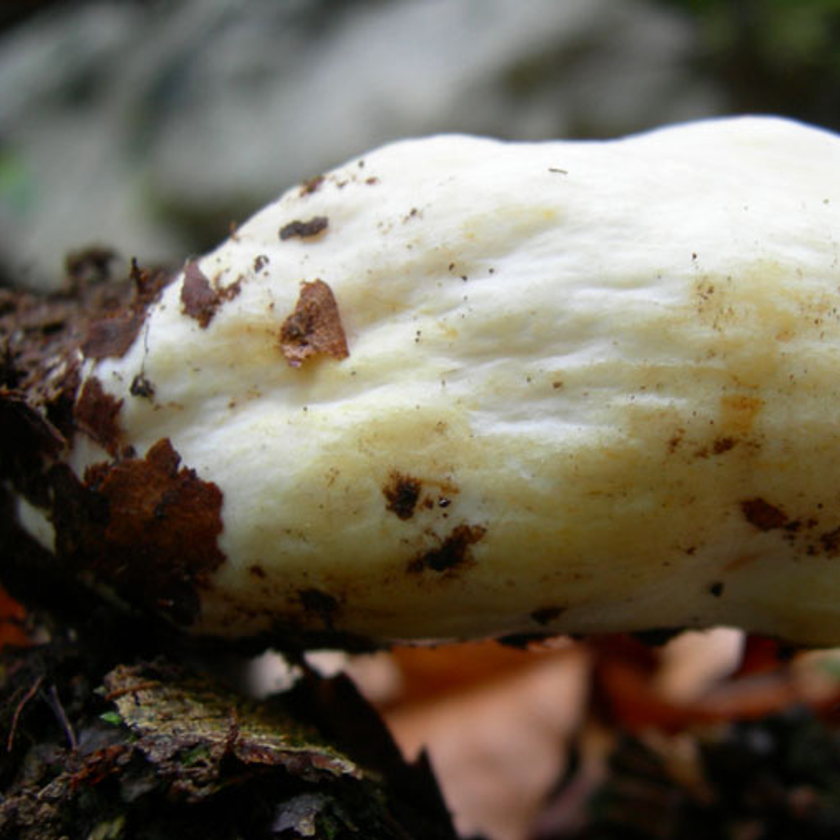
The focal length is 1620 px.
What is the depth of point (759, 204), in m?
0.108
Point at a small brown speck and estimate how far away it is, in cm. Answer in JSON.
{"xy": [313, 327], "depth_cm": 10.8}
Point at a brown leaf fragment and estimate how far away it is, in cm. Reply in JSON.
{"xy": [214, 729], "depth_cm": 10.4}
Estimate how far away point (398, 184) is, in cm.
11.2
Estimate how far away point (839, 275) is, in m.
0.106
